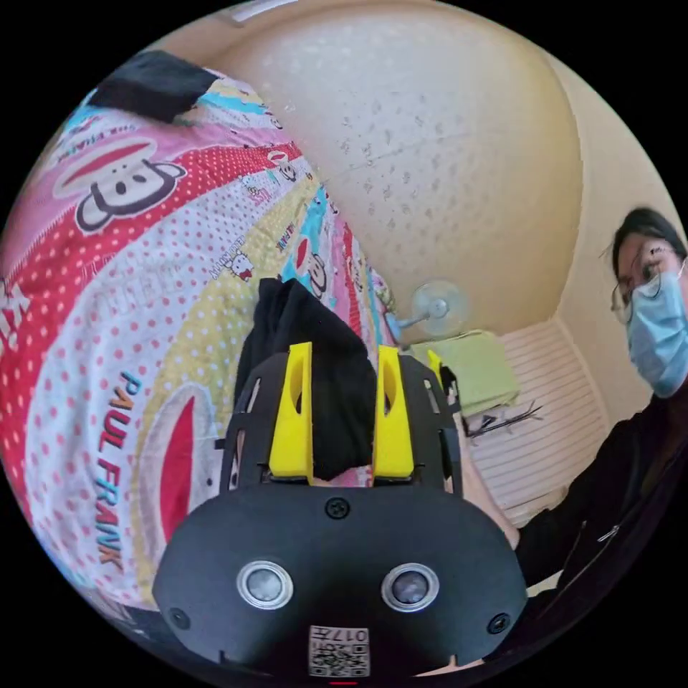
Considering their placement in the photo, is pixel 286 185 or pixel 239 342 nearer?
pixel 239 342

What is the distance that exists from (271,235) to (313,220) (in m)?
0.43

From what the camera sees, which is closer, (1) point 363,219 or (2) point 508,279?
(1) point 363,219

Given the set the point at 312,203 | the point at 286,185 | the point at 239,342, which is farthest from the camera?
the point at 312,203

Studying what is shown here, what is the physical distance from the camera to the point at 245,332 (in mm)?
279

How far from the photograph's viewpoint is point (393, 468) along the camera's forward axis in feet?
0.21

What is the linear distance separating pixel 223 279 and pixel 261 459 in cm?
28.8

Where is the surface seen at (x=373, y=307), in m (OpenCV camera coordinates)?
(0.171, -0.286, 1.279)

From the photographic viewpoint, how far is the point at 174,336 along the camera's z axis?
17.1 centimetres

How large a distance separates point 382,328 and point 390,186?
98.6cm

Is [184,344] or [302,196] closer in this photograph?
[184,344]

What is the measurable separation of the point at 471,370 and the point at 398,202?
1.97 m

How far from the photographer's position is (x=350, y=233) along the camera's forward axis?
128.5 cm

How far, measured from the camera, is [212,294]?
23.2 cm

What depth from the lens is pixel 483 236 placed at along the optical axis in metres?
1.35

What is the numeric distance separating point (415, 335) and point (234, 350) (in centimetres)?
244.0

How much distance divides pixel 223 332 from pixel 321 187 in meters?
1.23

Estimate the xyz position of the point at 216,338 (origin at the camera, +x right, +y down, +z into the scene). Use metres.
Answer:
(-0.165, -0.016, 0.223)

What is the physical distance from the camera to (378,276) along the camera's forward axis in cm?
155.6

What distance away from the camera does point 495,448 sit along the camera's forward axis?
1.94m

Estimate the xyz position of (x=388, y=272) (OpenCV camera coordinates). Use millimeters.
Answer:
(356, -686, 1667)

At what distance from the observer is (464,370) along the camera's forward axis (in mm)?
2190

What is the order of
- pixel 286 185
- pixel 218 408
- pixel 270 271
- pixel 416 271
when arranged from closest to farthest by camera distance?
pixel 218 408, pixel 270 271, pixel 286 185, pixel 416 271
